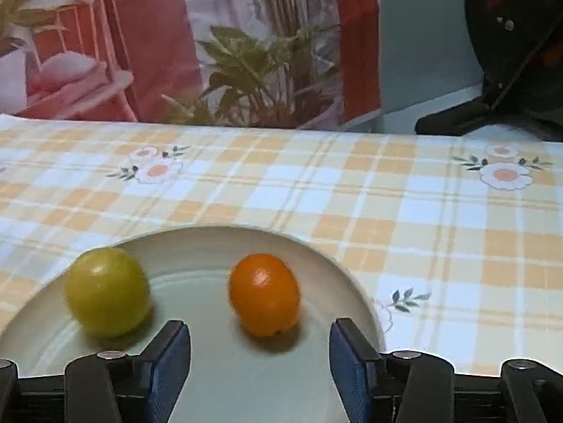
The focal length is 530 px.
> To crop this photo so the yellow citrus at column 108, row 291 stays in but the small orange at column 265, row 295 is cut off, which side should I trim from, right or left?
right
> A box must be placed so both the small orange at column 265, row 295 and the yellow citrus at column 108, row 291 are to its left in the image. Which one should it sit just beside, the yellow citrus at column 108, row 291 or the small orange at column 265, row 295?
the small orange
